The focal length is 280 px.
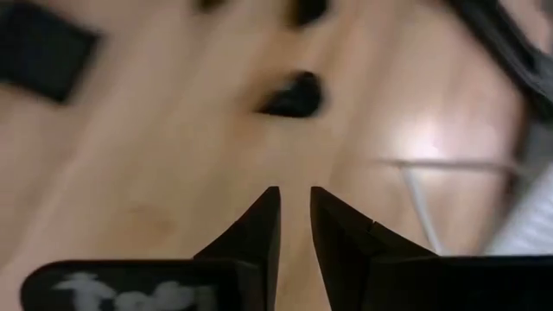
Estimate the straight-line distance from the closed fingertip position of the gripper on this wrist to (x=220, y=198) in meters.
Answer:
0.16

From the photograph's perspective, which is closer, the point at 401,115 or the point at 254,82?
the point at 254,82

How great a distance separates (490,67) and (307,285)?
1.511 ft

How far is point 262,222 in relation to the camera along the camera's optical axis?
0.07m

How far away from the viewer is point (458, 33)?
1.383ft

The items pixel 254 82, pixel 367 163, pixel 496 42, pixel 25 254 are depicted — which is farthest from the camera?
pixel 496 42

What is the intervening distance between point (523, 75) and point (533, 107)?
3.55 inches

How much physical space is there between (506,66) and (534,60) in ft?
0.22

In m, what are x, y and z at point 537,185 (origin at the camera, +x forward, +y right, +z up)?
(0.247, 0.233, -0.026)

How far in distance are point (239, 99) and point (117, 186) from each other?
12.9 centimetres

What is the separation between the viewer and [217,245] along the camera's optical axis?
0.205 feet

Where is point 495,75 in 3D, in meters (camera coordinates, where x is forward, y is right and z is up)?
(0.470, 0.373, 0.136)

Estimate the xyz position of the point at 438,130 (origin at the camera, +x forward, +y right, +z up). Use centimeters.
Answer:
(40.4, 23.6, 3.7)

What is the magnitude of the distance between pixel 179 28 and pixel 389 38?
0.26m

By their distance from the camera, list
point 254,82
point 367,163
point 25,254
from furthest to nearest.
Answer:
point 367,163
point 254,82
point 25,254

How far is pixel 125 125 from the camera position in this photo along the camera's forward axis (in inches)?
8.83

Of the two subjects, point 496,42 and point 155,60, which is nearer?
point 155,60

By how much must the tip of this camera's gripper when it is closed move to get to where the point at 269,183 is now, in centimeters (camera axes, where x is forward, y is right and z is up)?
(17.3, -1.7, -1.0)

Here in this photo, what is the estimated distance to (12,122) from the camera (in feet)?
0.63

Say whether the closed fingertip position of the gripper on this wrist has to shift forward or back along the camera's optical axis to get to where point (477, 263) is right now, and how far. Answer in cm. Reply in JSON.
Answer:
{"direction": "back", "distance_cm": 7.3}

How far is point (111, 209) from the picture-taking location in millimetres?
220

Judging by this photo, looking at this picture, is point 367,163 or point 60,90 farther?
point 367,163

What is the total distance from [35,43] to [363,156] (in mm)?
321

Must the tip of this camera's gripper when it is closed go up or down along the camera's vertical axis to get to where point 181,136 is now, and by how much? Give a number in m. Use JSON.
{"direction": "up", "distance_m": 0.035}

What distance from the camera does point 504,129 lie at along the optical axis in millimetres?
484

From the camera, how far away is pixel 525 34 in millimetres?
479

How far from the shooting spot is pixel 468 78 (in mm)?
435
